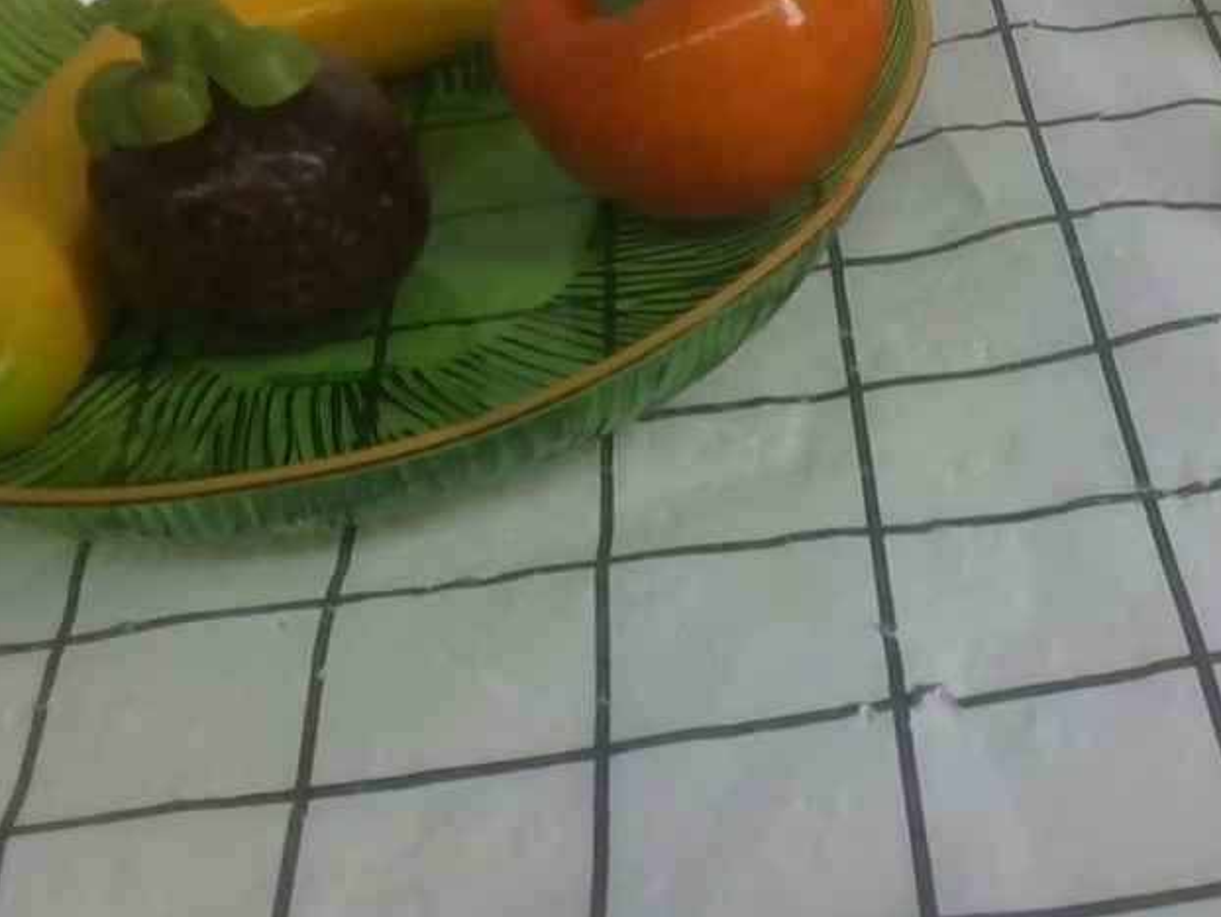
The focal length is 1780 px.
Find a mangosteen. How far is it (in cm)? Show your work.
Location: (260, 189)
Edge pixels: (197, 335), (296, 35)
Size in the image = √((296 − 197)² + (335 − 35)²) = 316 px
True size ≈ 6.2 cm
Distance from the camera = focal length × true size ÷ size in the image = 1780 × 6.2 ÷ 316 = 34.9 cm
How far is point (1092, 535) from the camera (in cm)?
30.0
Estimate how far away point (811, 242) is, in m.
0.308
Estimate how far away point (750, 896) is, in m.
0.256
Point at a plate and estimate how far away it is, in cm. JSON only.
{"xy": [574, 307], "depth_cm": 36.5}
